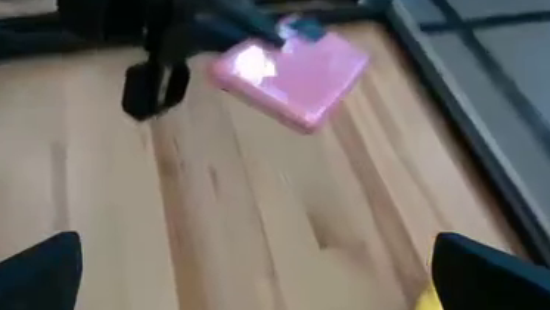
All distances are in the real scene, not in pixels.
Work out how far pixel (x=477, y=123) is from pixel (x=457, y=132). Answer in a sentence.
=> As the crow flies, pixel (x=477, y=123) to pixel (x=457, y=132) is 2.1 cm.
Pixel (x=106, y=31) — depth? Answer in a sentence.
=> Judging by eye, pixel (x=106, y=31) is 30.1 cm from the camera.
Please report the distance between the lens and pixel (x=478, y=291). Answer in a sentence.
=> Pixel (x=478, y=291) lies at roughly 9.5 cm from the camera.
